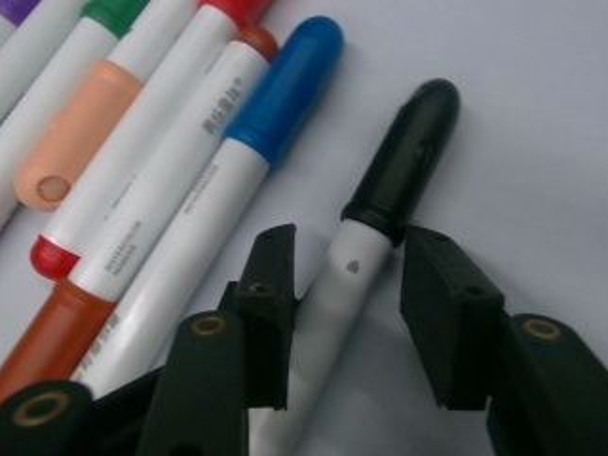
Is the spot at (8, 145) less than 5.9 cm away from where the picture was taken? no
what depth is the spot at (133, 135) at approximately 11.9 cm
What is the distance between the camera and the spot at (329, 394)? approximately 11.2 cm
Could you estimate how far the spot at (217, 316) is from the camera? approximately 6.9 cm
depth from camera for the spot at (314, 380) approximately 10.2 cm
